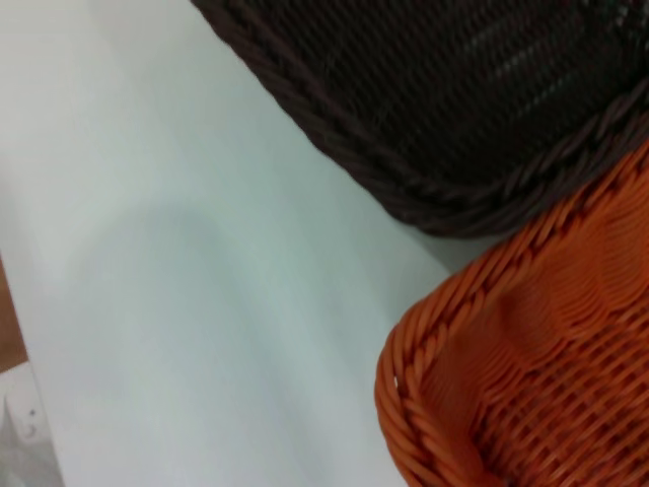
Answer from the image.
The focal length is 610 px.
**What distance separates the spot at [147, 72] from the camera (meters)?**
about 0.347 meters

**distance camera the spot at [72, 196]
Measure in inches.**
about 12.7 inches

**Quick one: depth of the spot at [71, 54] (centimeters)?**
about 35.6 centimeters

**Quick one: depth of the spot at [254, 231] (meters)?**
about 0.306 meters

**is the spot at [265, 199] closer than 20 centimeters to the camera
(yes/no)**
no

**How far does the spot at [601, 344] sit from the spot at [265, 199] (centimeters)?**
about 17.0 centimeters

